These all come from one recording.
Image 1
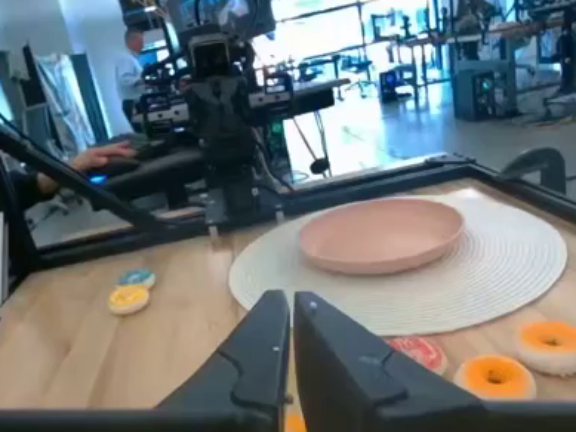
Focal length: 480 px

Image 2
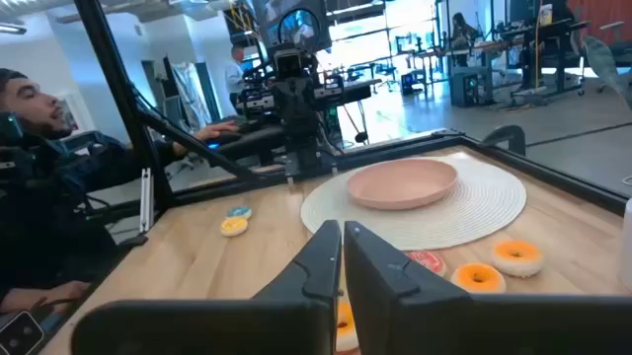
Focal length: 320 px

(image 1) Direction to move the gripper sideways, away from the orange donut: left.
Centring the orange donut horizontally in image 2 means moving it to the left.
